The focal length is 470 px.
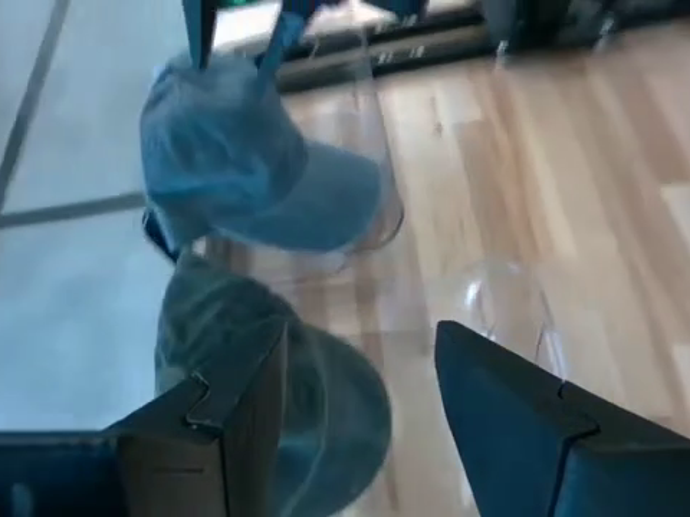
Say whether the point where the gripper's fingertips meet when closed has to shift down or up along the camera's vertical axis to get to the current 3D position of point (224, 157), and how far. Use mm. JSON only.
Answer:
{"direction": "up", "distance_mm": 96}

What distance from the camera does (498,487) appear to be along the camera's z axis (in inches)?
3.07

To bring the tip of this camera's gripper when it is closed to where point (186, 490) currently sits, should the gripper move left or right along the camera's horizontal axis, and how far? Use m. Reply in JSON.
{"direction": "left", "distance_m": 0.022}

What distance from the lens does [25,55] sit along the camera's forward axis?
2.188m

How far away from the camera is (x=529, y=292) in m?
0.407

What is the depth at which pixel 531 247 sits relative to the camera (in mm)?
425

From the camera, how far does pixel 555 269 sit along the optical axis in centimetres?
41.2

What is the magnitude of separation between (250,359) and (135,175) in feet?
5.972

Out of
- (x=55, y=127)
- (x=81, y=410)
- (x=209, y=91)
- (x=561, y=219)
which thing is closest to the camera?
(x=209, y=91)

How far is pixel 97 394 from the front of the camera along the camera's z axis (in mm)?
1353

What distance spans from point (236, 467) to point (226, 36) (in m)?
0.659

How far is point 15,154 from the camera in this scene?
6.164 ft

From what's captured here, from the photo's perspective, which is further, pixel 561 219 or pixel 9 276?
pixel 9 276

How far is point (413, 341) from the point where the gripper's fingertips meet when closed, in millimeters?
303

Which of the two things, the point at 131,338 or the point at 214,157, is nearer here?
the point at 214,157

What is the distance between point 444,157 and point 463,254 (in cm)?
11.5

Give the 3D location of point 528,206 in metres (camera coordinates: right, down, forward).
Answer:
(0.172, -0.050, 0.444)

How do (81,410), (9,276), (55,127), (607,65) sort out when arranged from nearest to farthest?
(607,65) → (81,410) → (9,276) → (55,127)

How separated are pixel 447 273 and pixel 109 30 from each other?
93.24 inches

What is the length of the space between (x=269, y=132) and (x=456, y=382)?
0.307 metres

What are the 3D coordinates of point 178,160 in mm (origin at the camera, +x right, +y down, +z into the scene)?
(-121, -72, 336)

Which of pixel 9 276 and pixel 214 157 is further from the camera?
pixel 9 276

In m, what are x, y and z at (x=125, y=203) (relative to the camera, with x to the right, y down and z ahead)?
(-0.798, -0.202, 1.664)

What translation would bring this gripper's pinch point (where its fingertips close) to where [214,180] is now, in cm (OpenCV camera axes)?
(-10.6, -8.0, 24.2)

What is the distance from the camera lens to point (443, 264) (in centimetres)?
43.1

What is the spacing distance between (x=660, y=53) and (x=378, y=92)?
0.300 meters

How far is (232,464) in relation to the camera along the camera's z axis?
0.061 m
